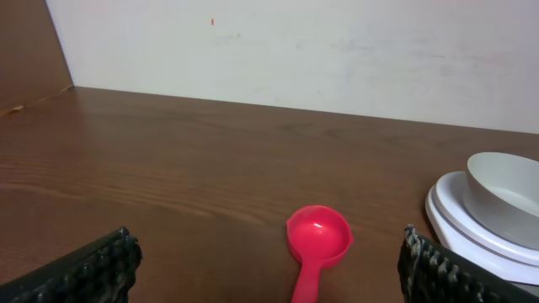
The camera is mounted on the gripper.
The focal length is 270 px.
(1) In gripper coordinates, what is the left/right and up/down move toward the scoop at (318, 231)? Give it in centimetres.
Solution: right by 5.3; down by 14.2
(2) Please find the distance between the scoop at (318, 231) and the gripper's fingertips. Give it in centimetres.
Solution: 22.3
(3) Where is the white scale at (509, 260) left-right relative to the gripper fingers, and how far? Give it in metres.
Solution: right by 0.235
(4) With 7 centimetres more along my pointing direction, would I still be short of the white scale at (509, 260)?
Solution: Yes.
